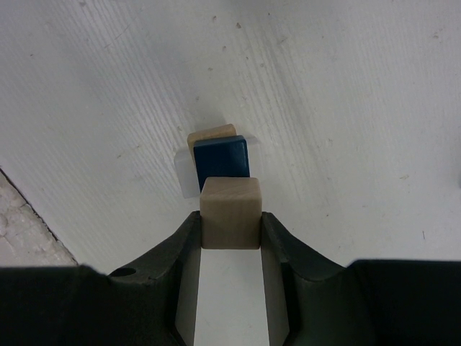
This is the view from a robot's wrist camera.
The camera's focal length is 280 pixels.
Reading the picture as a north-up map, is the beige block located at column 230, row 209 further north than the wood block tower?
no
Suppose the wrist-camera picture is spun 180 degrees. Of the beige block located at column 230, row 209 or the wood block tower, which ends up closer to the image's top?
the beige block
